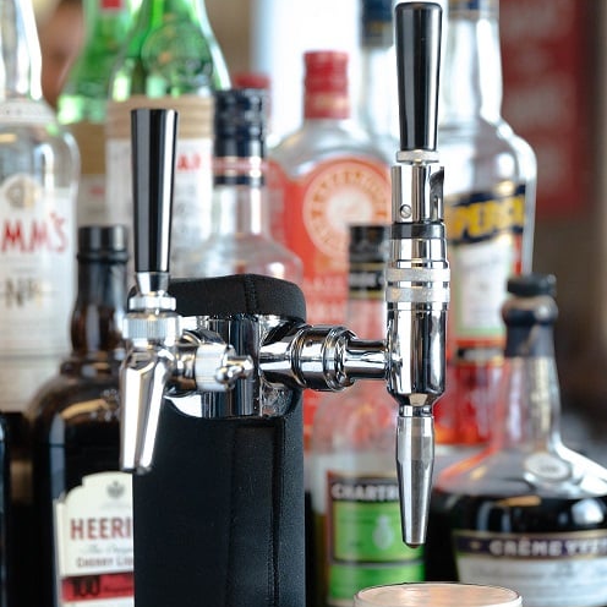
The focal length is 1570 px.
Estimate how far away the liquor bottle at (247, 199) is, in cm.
90.3
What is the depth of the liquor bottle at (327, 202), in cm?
99.7
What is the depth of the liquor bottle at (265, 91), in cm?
114.1
